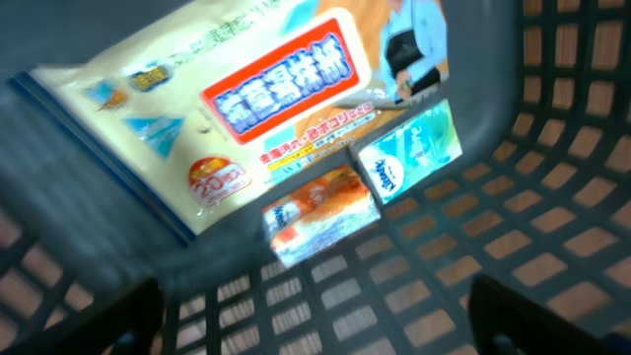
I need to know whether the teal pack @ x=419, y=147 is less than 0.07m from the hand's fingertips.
no

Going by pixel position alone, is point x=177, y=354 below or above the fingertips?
below

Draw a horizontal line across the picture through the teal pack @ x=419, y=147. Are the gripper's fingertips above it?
no

